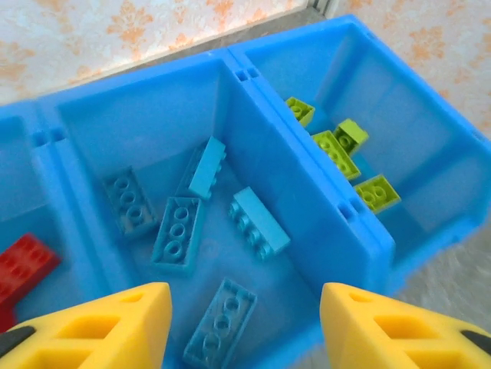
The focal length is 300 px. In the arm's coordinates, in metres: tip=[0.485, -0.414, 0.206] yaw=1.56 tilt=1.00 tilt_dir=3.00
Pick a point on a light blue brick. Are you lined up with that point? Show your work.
Light blue brick: pixel (210, 347)
Where the gripper would land if lowered vertically: (209, 336)
Error right in the picture ≈ 0.001 m
Error up in the picture ≈ -0.007 m
Picture right, in the arm's axes = (cos(yaw), sin(yaw)) = (cos(1.56), sin(1.56)) = (0.011, 1.000)
Picture up, in the arm's axes = (-sin(yaw), cos(yaw)) = (-1.000, 0.011)
Move = error right * picture right + error up * picture up = 0.001 * (0.011, 1.000) + (-0.007) * (-1.000, 0.011) = (0.007, 0.001) m
Goal = tip + move = (0.485, -0.414) + (0.007, 0.001) = (0.492, -0.413) m
Distance to move = sqrt(0.007^2 + 0.001^2) = 0.007 m
Lined up (within 0.02 m)? 0.007 < 0.02, so yes
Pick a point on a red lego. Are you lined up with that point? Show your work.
Red lego: pixel (28, 260)
Where the gripper would land if lowered vertically: (209, 336)
Error right in the picture ≈ -0.149 m
Error up in the picture ≈ 0.053 m
Picture right, in the arm's axes = (cos(yaw), sin(yaw)) = (cos(1.56), sin(1.56)) = (0.011, 1.000)
Picture up, in the arm's axes = (-sin(yaw), cos(yaw)) = (-1.000, 0.011)
Move = error right * picture right + error up * picture up = -0.149 * (0.011, 1.000) + 0.053 * (-1.000, 0.011) = (-0.055, -0.148) m
Goal = tip + move = (0.485, -0.414) + (-0.055, -0.148) = (0.430, -0.562) m
Distance to move = sqrt((-0.055)^2 + (-0.148)^2) = 0.158 m
Lined up (within 0.02 m)? 0.158 >= 0.02, so no
